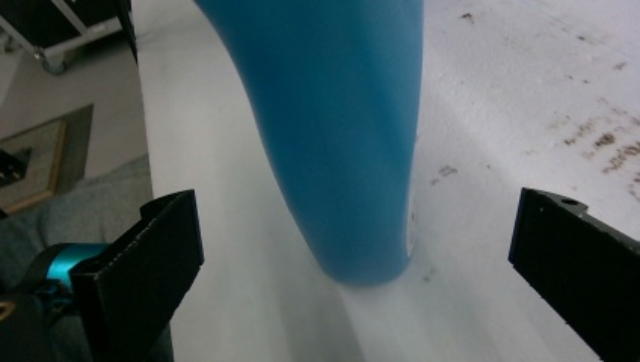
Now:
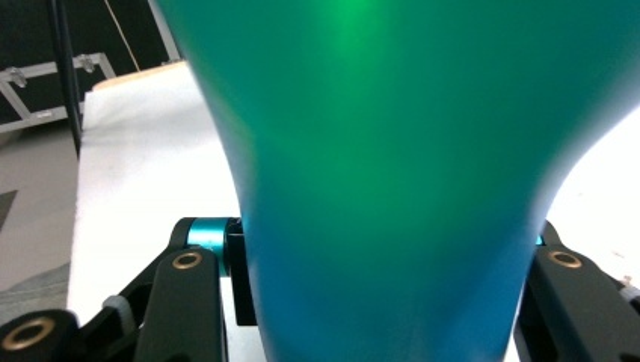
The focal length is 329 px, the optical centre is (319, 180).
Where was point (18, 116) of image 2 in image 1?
[77, 32]
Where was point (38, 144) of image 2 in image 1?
[100, 58]
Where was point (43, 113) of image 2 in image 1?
[97, 27]
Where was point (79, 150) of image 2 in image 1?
[136, 55]
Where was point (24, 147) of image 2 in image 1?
[90, 62]
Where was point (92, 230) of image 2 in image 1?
[158, 120]
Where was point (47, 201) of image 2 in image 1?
[119, 112]
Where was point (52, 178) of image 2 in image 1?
[118, 91]
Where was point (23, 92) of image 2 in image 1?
[76, 7]
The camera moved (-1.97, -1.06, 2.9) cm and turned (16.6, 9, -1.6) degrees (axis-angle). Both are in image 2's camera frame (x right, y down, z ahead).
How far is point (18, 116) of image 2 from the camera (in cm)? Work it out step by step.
In image 1: (77, 32)
Lens distortion: small
Without the rotation = (77, 32) rotated by (-16.6, -9, 1.6) degrees = (18, 117)
Shift in y = 117 - 116 = 1 px, too small to triangulate
Depth by eye ≈ 197.7 cm
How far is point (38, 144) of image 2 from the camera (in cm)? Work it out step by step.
In image 1: (100, 58)
Lens distortion: small
Without the rotation = (100, 58) rotated by (-16.6, -9, 1.6) degrees = (38, 143)
Shift in y = 143 - 144 = -1 px, too small to triangulate
Depth by eye ≈ 200.5 cm
